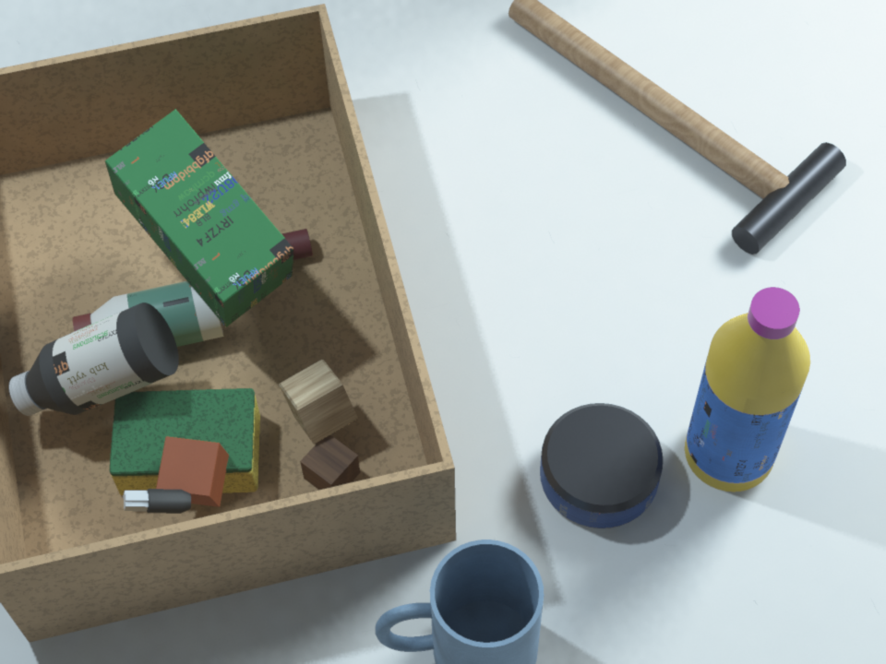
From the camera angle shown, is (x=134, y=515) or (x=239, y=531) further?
(x=134, y=515)

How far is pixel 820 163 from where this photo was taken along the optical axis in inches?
49.30

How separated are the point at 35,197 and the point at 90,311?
0.119m

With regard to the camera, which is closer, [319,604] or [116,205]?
[319,604]

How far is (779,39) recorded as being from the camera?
1349 millimetres

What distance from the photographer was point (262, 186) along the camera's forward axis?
1.278 metres

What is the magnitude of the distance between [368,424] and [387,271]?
0.391 feet

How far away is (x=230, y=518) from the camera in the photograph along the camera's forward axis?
100.8 centimetres

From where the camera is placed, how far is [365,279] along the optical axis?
123.3 cm

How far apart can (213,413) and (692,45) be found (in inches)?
20.52

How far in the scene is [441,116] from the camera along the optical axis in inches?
51.73

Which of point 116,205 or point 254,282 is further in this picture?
point 116,205

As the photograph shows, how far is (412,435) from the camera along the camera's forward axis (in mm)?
1166

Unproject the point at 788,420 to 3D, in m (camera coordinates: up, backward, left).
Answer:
(-0.059, -1.070, -0.230)

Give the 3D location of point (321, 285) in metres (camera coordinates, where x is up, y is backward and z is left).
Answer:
(0.036, -1.231, 0.093)

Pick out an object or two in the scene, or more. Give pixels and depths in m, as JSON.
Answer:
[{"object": "block", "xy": [194, 468], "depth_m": 1.076}, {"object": "plug", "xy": [158, 501], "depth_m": 1.054}]

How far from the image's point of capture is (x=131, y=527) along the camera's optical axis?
113.3 centimetres

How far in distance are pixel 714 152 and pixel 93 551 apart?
22.77 inches
